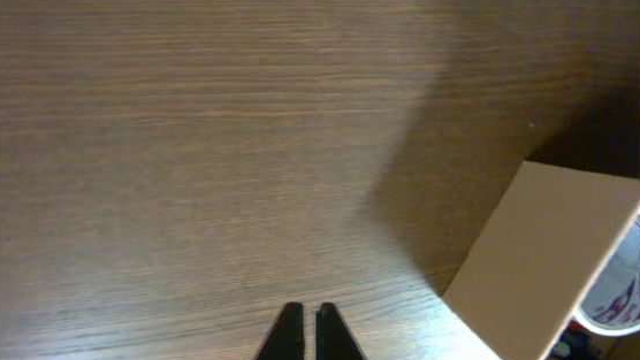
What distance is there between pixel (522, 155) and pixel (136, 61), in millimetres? The vector from pixel (522, 155) to pixel (136, 61) has a length of 296 mm.
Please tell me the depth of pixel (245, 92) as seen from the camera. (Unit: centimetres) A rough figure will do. Seen from the camera, pixel (245, 92) lies at a depth of 26 cm.
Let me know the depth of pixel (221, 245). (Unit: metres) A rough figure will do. The depth of pixel (221, 245) is 0.28 m.
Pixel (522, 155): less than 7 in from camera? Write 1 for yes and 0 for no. 0
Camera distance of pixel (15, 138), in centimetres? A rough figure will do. Along the camera's viewing axis, pixel (15, 138) is 24 cm out.
